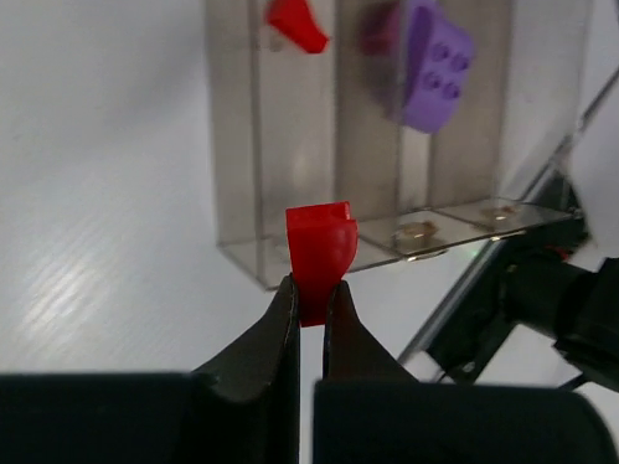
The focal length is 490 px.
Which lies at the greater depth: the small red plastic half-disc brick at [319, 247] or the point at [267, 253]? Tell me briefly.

The more distant is the point at [267, 253].

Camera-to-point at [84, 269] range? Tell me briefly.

24.2 cm from the camera.

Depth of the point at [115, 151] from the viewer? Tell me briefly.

Depth: 23.5 cm.

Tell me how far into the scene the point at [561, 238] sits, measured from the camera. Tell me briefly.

Approximately 43.3 cm.

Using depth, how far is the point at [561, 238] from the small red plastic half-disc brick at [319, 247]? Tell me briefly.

Close to 38.0 cm.

